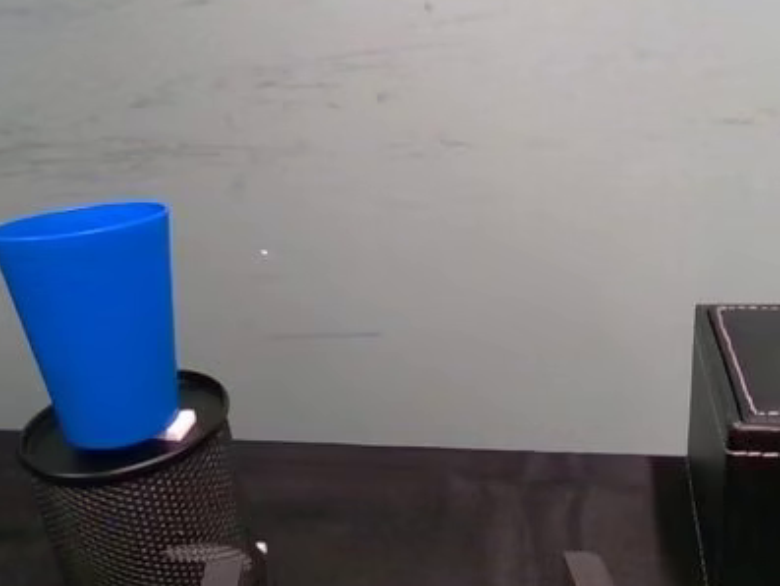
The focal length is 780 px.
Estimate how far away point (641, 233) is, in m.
0.675
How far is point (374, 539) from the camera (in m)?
0.378
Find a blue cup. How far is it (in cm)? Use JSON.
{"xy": [85, 270], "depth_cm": 24.8}
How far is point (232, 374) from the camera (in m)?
0.833
